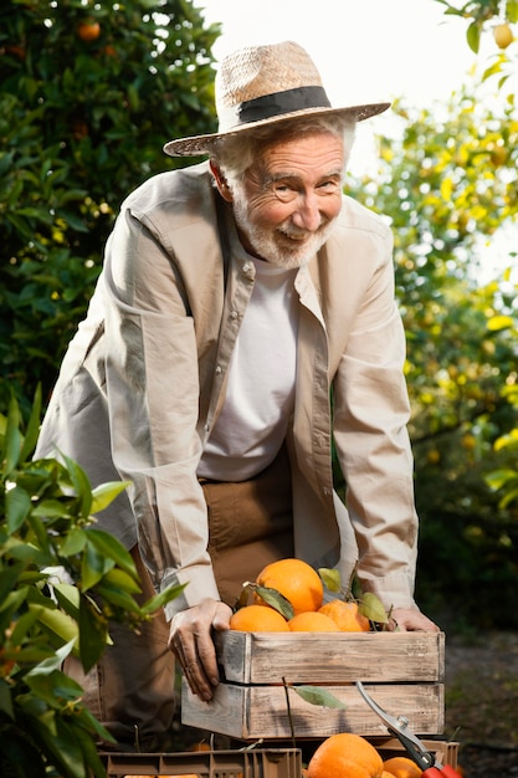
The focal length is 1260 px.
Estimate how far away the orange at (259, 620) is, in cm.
226.0
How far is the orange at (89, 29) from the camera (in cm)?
412.9
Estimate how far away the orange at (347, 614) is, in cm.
239.3
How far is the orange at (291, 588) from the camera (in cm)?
241.0
